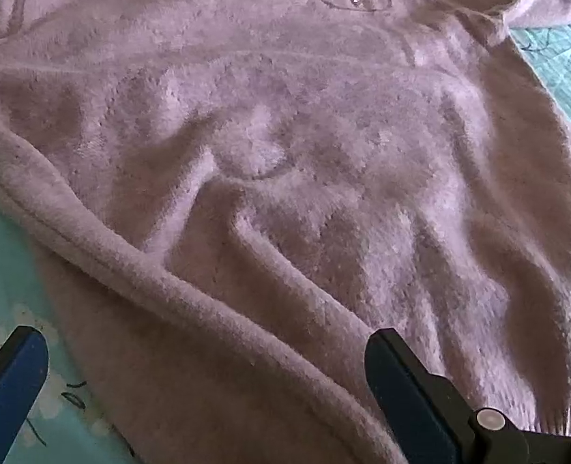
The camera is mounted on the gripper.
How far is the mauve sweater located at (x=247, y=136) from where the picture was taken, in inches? Depth: 9.1 in.
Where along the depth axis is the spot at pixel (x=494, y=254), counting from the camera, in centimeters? Estimated at 22.1 cm.
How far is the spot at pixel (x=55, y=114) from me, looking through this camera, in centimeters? Its depth is about 21.6 cm.
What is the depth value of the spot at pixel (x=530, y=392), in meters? Depth: 0.186 m.
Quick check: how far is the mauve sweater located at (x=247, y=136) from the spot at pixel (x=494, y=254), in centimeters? Best guess: 15.7 cm.
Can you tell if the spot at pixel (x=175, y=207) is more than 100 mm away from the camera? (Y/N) Y
